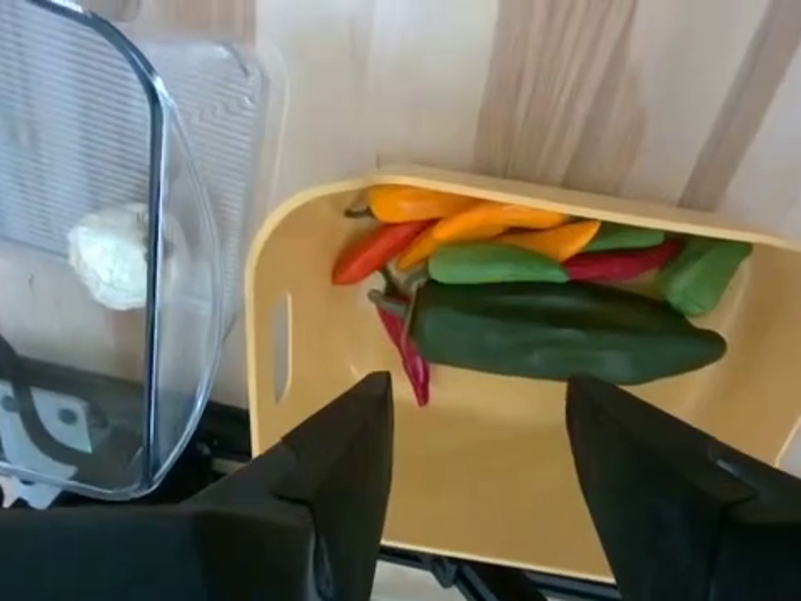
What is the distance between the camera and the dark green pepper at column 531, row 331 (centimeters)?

21.6 cm

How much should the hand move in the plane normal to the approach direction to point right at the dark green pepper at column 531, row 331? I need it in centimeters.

3.0 cm right; 2.8 cm down

